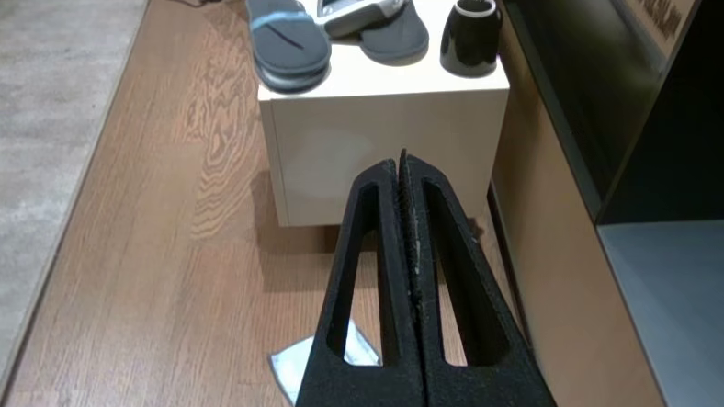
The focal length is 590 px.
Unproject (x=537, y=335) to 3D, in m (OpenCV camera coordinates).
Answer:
(0.289, 0.219, 0.985)

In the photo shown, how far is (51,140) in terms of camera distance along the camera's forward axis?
54.90 inches

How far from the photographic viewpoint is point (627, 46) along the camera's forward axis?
0.69 m

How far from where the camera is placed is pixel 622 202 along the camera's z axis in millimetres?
720

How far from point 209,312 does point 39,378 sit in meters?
0.30

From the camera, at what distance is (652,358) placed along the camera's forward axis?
0.61 meters

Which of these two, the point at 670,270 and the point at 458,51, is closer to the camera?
the point at 670,270

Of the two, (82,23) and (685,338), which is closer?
(685,338)

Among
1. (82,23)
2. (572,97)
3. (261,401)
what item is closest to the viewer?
(572,97)

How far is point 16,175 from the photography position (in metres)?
1.31

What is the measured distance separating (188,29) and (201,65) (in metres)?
0.19

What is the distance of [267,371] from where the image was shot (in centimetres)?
100.8

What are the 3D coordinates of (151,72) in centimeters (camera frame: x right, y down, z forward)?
(-58.1, -36.1, 158.5)

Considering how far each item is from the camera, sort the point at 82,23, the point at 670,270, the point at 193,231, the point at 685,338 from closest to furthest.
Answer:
the point at 685,338 → the point at 670,270 → the point at 193,231 → the point at 82,23

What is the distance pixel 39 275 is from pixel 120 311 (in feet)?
0.65

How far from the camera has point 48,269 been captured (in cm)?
114.0

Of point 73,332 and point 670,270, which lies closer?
point 670,270

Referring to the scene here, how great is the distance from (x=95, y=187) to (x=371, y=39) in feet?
2.45

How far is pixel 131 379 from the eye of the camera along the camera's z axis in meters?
1.00

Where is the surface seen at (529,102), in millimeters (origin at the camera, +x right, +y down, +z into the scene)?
(270, -166, 963)

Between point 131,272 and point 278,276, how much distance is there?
291 millimetres

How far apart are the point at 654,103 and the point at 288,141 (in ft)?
1.74

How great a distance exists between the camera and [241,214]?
4.097ft
